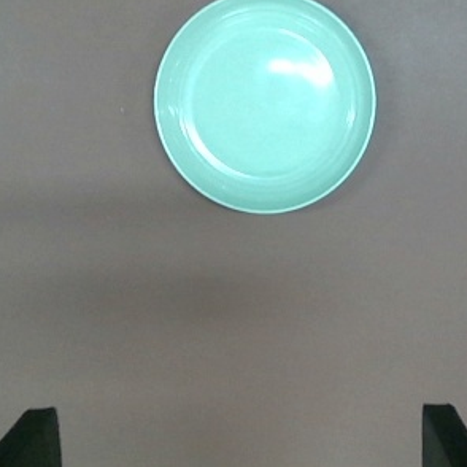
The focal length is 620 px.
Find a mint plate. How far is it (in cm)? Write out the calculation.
Pixel: (266, 100)
Endpoints: (186, 23), (344, 181)
Size in pixels = √((344 − 186)² + (181 − 23)²) = 223 px
Real size ≈ 20.0 cm
Distance = focal length × real size / size in pixels = 620 × 20.0 / 223 = 55.6 cm
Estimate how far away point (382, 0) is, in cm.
55.4
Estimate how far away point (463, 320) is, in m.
0.591
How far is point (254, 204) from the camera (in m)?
0.566
